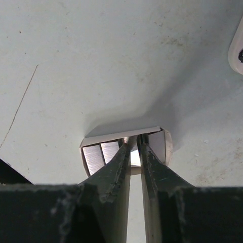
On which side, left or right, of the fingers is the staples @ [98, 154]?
left

